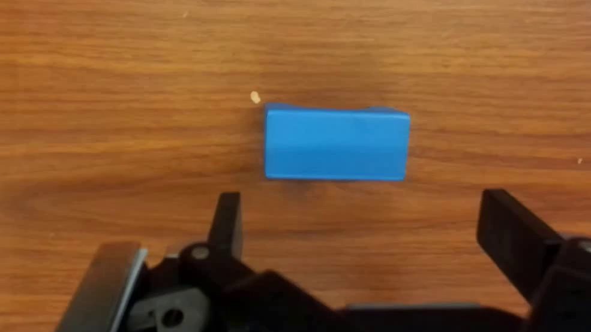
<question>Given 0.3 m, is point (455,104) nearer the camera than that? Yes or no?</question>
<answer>yes</answer>
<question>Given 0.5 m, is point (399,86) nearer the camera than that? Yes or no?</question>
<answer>yes</answer>
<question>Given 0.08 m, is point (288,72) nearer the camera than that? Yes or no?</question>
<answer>no</answer>
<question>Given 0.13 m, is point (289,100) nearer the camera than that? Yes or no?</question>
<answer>no</answer>
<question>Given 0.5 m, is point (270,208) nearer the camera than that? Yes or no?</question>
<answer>yes</answer>
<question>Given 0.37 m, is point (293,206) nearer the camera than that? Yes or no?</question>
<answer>yes</answer>
